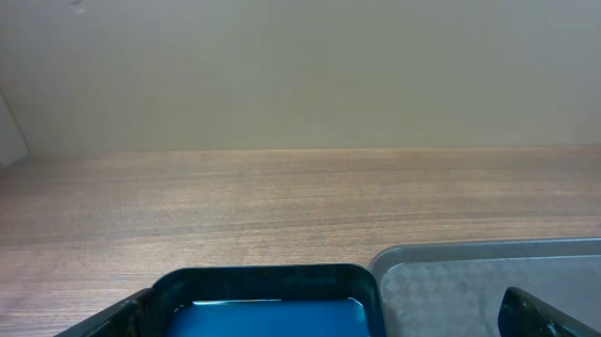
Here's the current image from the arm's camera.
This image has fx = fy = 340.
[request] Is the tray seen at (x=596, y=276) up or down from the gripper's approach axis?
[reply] Down
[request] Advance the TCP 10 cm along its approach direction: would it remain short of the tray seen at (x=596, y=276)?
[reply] Yep
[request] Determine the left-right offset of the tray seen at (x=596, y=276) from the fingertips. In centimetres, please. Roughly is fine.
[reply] Right 26 cm
